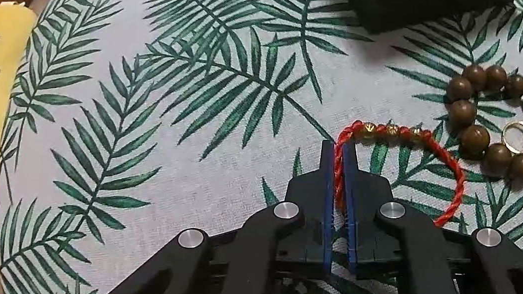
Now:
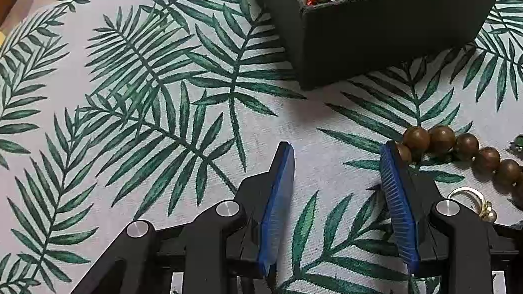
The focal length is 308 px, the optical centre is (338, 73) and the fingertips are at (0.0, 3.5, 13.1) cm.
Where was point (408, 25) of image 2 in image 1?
out of view
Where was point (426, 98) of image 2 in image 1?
[477, 45]
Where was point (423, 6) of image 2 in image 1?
out of view
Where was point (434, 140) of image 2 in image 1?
[490, 77]
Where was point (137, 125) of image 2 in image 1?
[205, 66]
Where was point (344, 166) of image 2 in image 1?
[413, 99]
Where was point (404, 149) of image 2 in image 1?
[466, 82]
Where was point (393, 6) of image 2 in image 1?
out of view
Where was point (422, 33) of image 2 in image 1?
out of view
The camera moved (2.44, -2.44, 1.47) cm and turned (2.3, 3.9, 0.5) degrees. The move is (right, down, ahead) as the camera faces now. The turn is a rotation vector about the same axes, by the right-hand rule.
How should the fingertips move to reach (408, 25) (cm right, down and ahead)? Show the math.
Match in image 1: out of view, so can't triangulate
Depth by eye: about 15.2 cm
Right of the camera = (x - centre x) * depth / focal length = (408 - 338) * 15.2 / 308 = 3.5 cm
Down from the camera = (y - centre y) * depth / focal length = (25 - 73) * 15.2 / 308 = -2.4 cm
Offset = (right, down, depth) - fingertips = (3.5, -2.4, 15.2) - (0.0, 3.5, 13.1) = (3.5, -5.9, 2.1) cm
Between the fingers? no
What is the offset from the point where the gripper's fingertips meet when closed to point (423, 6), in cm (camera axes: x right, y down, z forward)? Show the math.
Match in image 1: out of view, so can't triangulate
Depth by eye: about 14.4 cm
Right of the camera: about 4.2 cm
Down from the camera: about -3.3 cm
Offset = (right, down, depth) - fingertips = (4.2, -3.3, 14.4) - (0.0, 3.5, 13.1) = (4.2, -6.8, 1.3) cm
Between the fingers? no
